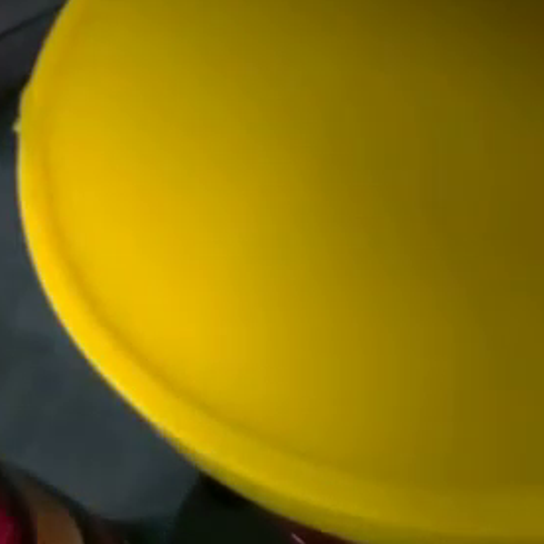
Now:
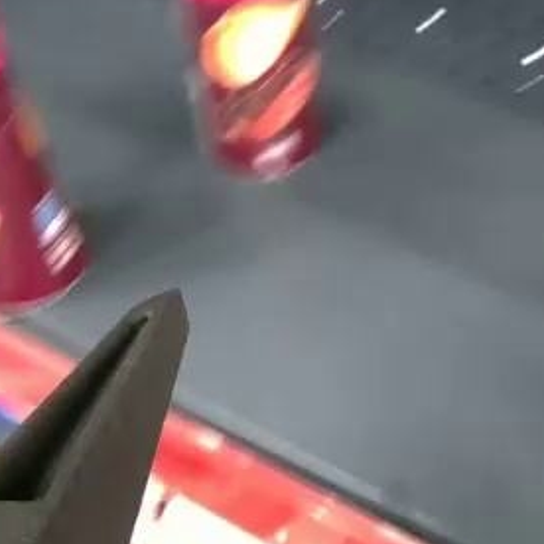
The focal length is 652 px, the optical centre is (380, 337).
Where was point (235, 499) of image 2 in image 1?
out of view
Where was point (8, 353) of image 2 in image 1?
out of view
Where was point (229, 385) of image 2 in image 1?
out of view
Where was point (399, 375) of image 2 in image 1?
out of view
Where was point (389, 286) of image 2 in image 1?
out of view
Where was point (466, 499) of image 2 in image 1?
out of view
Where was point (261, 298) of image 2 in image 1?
out of view
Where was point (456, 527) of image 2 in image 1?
out of view
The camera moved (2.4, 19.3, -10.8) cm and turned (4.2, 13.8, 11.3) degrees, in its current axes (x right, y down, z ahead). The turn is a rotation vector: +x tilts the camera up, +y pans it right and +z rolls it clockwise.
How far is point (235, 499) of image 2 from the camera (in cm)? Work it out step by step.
Same point in image 1: out of view, so can't triangulate
Depth by eye ~ 27.1 cm
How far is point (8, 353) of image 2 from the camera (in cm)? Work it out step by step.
Same point in image 1: out of view, so can't triangulate
Depth by eye ~ 29.8 cm
